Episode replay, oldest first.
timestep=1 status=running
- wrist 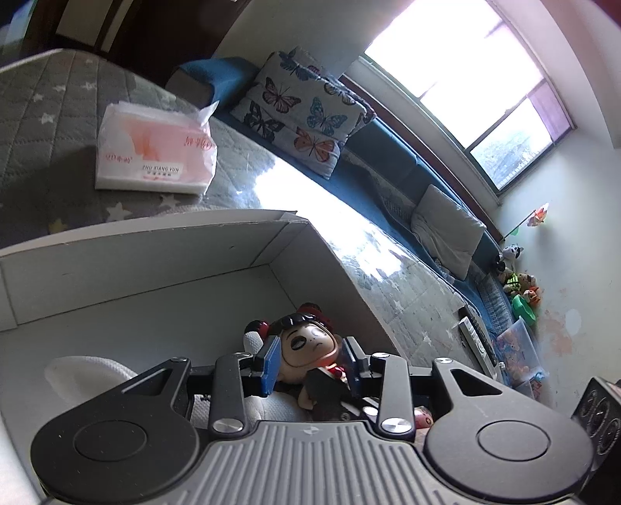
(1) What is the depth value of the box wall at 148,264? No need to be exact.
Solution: 0.16 meters
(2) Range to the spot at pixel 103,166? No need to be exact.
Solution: 0.18 meters
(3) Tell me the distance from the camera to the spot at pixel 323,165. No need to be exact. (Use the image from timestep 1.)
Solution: 1.36 meters
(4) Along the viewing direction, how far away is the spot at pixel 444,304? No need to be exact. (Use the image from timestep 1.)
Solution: 0.54 meters
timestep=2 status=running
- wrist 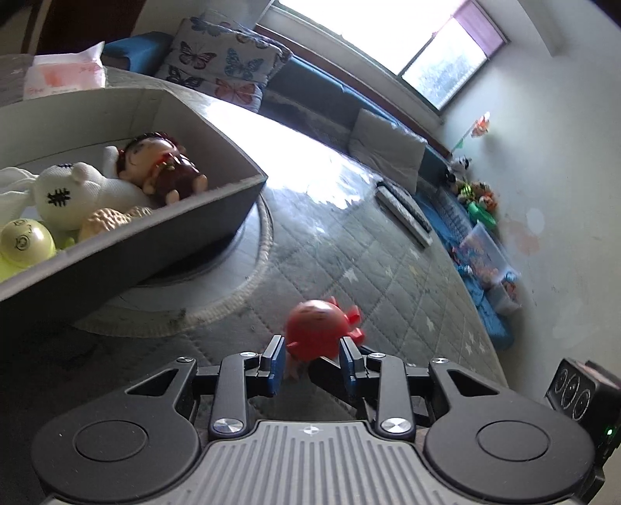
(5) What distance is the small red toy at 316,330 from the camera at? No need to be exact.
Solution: 0.20 meters
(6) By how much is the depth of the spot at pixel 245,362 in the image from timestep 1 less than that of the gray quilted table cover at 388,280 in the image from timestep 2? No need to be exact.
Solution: 0.28 meters
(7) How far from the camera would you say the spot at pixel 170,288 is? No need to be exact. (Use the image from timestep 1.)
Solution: 0.20 meters
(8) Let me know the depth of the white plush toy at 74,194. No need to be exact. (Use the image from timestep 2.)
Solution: 0.14 meters
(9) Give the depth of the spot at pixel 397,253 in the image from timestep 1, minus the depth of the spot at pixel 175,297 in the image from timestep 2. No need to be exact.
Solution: 0.33 meters
